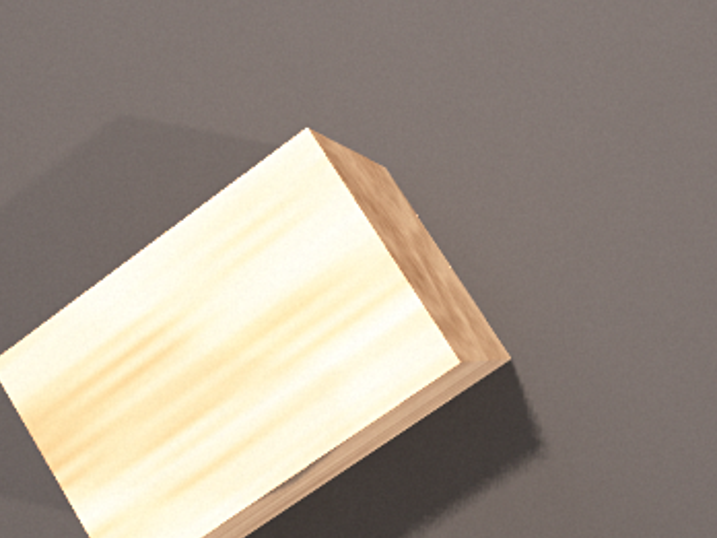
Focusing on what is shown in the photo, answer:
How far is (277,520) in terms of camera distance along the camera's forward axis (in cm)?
28.6

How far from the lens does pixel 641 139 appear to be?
0.878 ft

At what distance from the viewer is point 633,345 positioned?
0.871ft

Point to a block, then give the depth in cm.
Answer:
(246, 359), 23.2 cm

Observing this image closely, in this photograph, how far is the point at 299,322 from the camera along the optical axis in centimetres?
22.9

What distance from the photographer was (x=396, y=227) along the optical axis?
24.8cm
